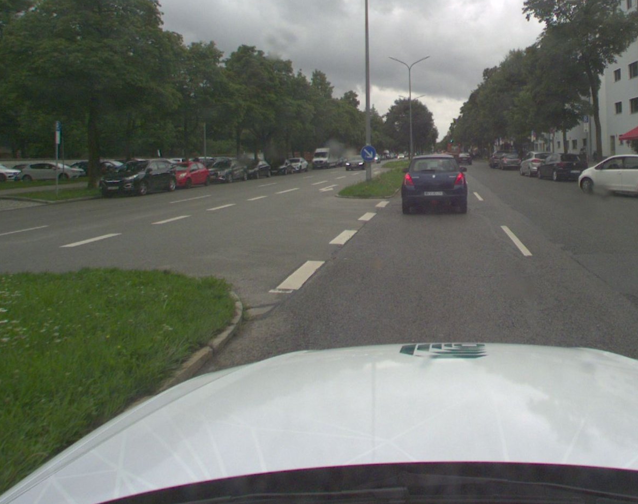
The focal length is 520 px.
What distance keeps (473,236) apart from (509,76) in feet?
144

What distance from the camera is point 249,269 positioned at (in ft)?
24.1

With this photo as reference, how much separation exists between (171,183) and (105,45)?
722 centimetres

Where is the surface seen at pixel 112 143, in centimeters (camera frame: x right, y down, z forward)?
(-2870, -1583, 8133)

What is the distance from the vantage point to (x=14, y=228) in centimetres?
1486

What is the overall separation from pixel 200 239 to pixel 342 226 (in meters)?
2.69

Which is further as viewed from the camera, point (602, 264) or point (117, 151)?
point (117, 151)

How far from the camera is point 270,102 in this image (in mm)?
46149

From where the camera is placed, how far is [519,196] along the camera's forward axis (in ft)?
54.1

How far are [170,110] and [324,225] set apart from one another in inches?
1062

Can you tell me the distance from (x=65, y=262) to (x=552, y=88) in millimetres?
29183

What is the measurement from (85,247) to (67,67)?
18348 mm

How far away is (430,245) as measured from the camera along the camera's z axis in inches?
337

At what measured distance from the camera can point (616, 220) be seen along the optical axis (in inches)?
411

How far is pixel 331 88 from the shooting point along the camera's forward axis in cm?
7085

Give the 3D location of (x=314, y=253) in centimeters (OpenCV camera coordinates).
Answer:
(-1, 0, 843)

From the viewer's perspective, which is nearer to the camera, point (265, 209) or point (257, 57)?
point (265, 209)

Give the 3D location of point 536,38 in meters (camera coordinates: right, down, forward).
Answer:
(12.59, -12.10, 27.10)

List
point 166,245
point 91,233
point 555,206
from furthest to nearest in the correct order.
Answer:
point 555,206, point 91,233, point 166,245

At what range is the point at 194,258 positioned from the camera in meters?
8.34

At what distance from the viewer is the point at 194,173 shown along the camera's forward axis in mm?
31691

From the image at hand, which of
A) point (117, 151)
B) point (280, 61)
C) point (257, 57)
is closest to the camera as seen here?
point (257, 57)

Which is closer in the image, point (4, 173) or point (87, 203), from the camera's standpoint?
point (87, 203)
